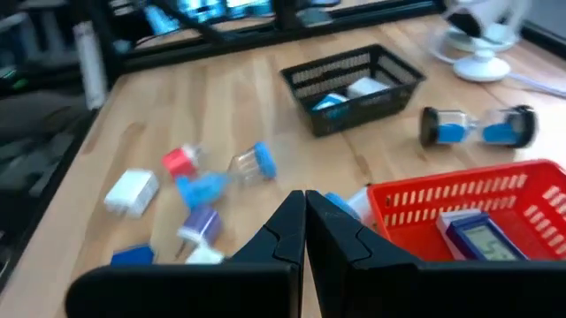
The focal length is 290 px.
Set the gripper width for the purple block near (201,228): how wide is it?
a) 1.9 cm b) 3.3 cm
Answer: b)
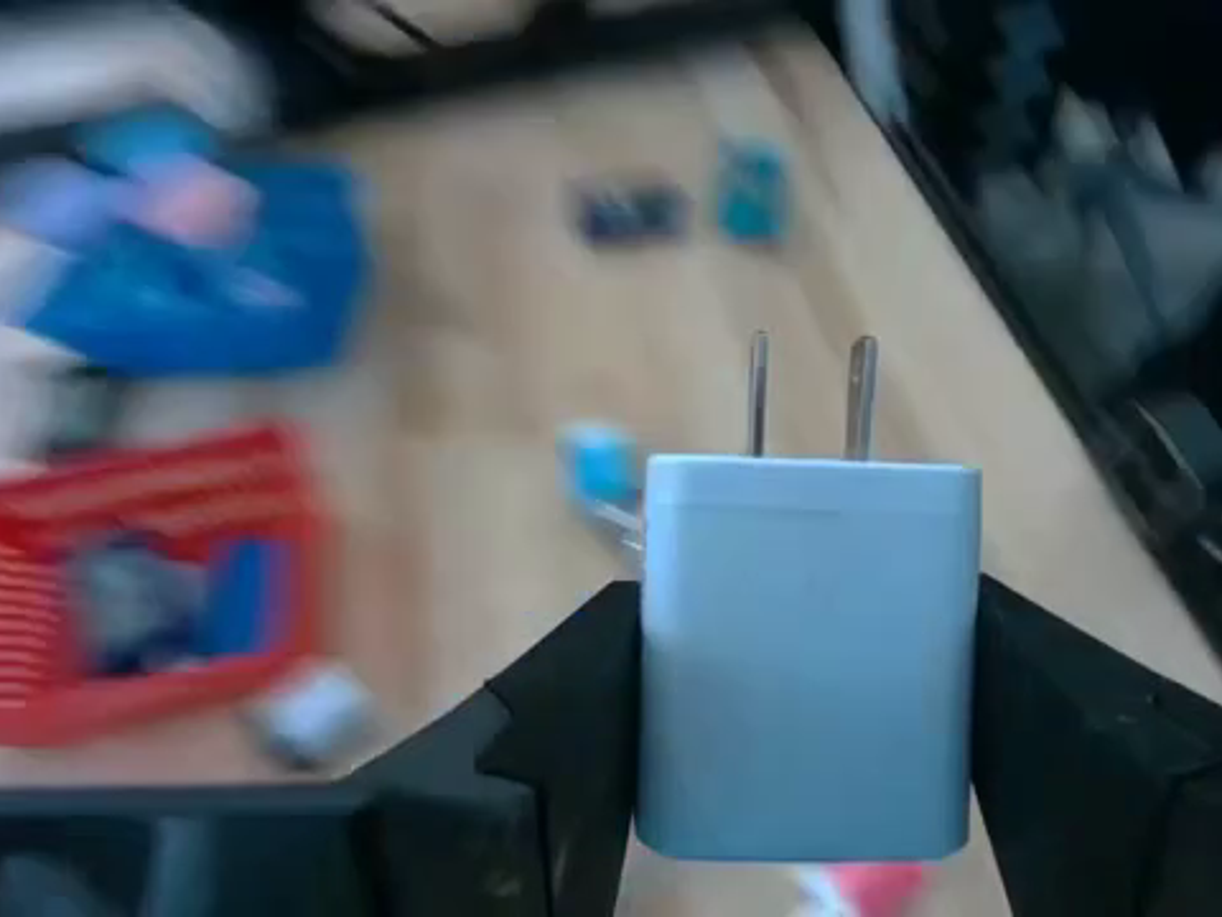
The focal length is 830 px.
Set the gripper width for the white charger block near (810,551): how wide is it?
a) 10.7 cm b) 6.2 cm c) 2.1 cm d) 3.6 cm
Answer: d)
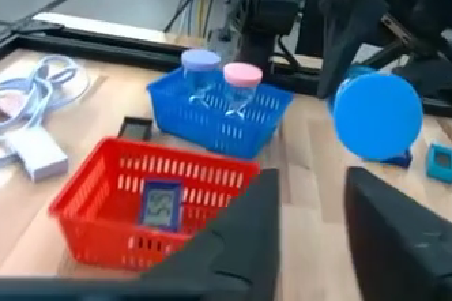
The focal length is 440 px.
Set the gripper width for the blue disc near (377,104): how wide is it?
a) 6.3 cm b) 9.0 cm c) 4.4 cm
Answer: c)
